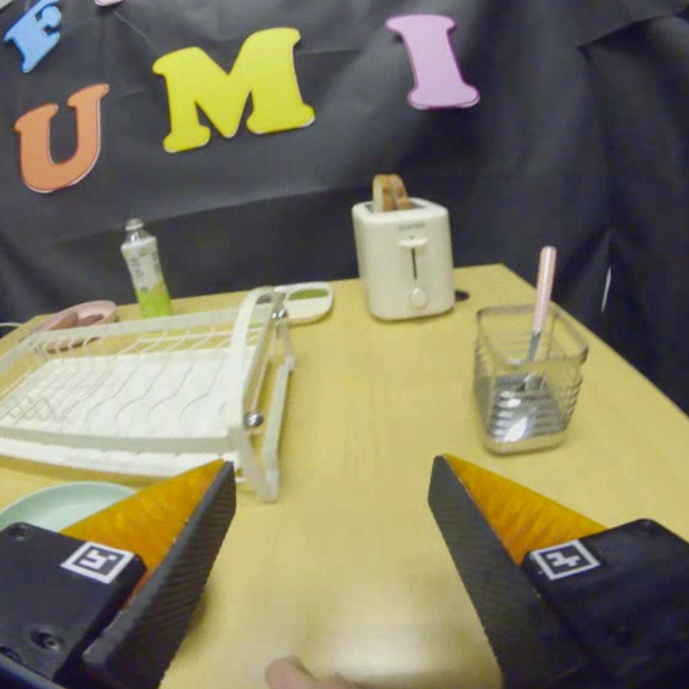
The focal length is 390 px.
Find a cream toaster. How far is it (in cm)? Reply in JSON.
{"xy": [404, 256], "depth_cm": 51.7}
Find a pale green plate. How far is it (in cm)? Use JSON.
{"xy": [48, 505], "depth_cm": 21.1}
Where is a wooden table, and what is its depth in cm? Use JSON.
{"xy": [349, 545], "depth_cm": 21.2}
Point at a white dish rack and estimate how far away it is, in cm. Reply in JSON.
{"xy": [130, 393], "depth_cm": 42.8}
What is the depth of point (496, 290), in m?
0.640
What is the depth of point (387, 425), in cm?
34.7
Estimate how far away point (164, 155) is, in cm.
76.5
